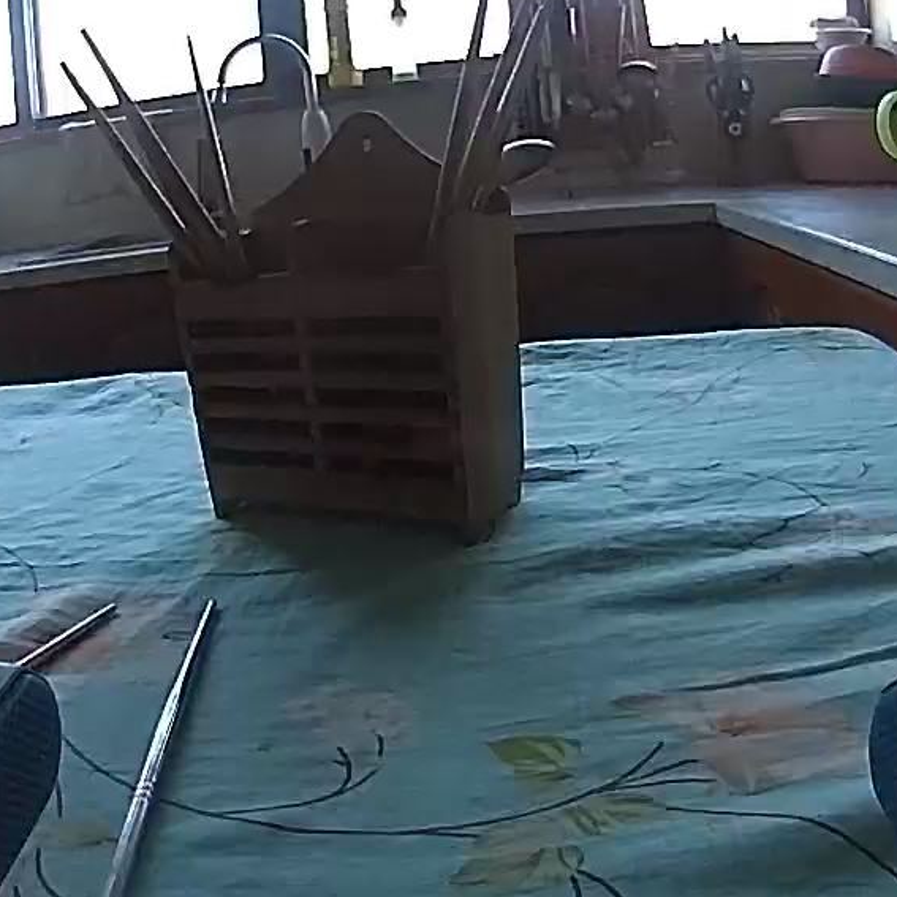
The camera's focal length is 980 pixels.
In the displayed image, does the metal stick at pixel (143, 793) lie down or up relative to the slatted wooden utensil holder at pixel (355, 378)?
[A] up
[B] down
B
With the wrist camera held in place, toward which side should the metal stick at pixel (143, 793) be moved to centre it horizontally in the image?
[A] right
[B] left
A
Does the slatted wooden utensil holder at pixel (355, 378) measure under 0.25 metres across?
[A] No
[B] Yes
B
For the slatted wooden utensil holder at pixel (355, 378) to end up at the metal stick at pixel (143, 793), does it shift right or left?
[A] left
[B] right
A
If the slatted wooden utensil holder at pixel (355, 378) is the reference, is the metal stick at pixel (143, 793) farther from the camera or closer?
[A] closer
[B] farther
A
